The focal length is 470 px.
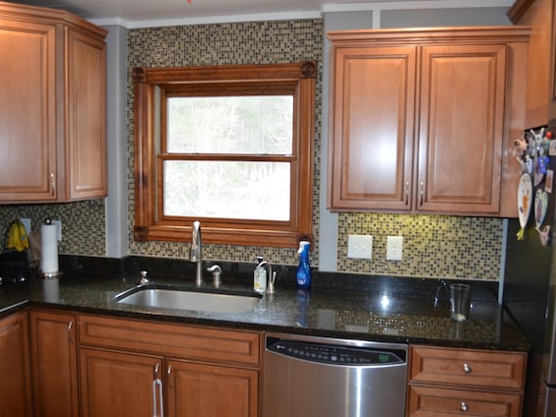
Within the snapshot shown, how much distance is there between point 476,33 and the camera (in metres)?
2.07

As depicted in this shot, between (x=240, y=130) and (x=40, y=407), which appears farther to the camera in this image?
(x=240, y=130)

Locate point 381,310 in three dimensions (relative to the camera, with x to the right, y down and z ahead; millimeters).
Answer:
(495, 488, 2255)

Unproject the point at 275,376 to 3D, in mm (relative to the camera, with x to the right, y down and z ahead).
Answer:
(-13, 726, 2031)

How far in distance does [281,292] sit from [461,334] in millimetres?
940

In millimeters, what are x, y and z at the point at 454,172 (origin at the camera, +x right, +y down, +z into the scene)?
(794, -162, 2125)

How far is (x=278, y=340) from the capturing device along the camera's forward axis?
6.68 feet

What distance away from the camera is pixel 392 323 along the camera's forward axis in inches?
81.5

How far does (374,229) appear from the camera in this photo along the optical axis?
2.51 metres

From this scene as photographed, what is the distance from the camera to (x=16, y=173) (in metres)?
2.35

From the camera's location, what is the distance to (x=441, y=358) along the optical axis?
1.90 m

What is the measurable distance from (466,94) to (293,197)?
3.47ft

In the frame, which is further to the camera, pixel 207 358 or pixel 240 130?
pixel 240 130

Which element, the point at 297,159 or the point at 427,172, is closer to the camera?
the point at 427,172

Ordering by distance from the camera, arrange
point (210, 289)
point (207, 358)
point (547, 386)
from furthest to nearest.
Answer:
point (210, 289), point (207, 358), point (547, 386)

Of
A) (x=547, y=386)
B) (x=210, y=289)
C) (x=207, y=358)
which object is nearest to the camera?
(x=547, y=386)

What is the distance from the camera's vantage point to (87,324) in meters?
2.23

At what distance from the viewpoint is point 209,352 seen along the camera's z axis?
211cm

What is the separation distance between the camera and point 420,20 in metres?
2.35

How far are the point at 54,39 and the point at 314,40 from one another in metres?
1.34

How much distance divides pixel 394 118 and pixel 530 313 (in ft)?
3.26

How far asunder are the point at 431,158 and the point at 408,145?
0.39ft

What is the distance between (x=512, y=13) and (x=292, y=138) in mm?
1228
